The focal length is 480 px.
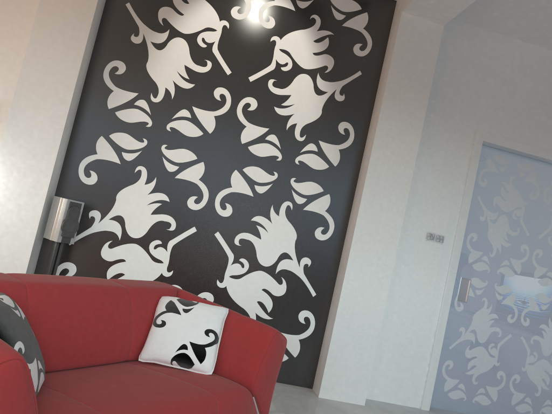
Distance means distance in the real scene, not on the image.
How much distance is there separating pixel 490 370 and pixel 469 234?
4.18 ft

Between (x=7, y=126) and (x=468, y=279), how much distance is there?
4082 mm

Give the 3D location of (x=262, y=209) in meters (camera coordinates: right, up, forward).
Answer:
(-0.12, -0.03, 4.04)

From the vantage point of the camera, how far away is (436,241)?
4.28m

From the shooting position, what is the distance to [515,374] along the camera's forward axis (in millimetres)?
4476

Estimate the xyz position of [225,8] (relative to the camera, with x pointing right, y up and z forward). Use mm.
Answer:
(-431, 1683, 4049)

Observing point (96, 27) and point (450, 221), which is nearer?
point (96, 27)

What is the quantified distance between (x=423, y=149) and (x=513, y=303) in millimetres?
1705

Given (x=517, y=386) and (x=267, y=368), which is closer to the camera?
(x=267, y=368)

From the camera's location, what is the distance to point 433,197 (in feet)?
14.1

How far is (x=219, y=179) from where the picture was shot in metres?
3.99

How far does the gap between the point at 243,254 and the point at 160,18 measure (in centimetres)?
208

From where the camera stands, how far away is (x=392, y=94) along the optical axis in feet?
13.3

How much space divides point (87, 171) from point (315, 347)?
2382 mm

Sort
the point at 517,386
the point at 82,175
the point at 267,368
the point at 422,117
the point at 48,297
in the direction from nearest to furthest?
the point at 48,297, the point at 267,368, the point at 82,175, the point at 422,117, the point at 517,386

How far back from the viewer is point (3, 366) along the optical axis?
1307 mm

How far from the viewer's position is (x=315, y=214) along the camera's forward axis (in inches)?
162

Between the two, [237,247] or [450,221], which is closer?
[237,247]

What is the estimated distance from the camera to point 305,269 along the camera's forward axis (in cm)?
409

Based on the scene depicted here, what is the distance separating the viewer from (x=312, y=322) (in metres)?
4.08

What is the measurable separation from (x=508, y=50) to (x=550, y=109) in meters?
0.68

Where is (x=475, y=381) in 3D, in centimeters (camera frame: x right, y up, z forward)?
(184, -161, 441)

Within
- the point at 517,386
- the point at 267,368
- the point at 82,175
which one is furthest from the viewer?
the point at 517,386
